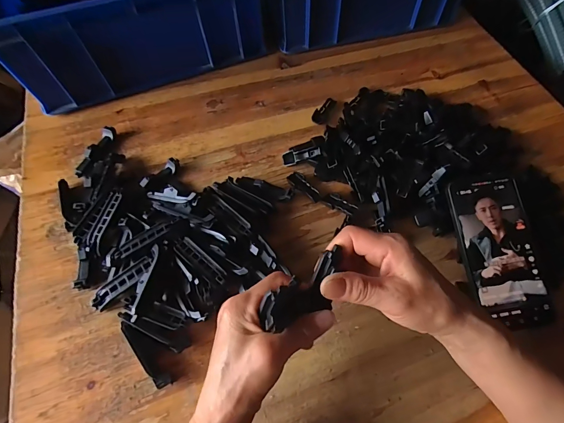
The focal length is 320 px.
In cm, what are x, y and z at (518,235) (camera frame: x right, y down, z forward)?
(25.6, 2.6, 32.4)

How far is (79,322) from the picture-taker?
34.8 cm

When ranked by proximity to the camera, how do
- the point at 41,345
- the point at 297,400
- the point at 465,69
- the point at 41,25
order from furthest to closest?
the point at 465,69
the point at 41,25
the point at 41,345
the point at 297,400

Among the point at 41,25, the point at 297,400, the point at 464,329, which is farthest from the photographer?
the point at 41,25

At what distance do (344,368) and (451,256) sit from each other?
0.571ft

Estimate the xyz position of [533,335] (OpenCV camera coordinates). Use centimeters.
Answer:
(25.4, 12.5, 30.1)

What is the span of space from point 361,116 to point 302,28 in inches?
6.84

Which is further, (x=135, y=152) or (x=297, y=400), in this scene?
(x=135, y=152)

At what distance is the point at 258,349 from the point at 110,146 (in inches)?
13.85

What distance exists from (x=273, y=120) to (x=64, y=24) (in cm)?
25.5

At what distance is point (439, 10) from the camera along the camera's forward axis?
522 millimetres

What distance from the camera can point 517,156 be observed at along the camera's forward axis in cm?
40.3

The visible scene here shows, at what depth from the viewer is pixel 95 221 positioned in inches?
14.88

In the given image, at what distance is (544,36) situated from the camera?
1.947 ft

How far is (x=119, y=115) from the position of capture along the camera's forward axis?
1.574 ft

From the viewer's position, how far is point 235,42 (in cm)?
49.4

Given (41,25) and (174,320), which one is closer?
(174,320)

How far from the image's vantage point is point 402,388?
0.296 meters

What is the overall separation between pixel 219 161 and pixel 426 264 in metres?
0.291

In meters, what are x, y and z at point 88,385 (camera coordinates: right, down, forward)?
(-0.173, 0.158, 0.317)

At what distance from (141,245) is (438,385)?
32.4 cm

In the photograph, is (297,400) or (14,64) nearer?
(297,400)

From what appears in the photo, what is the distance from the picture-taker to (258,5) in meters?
0.465
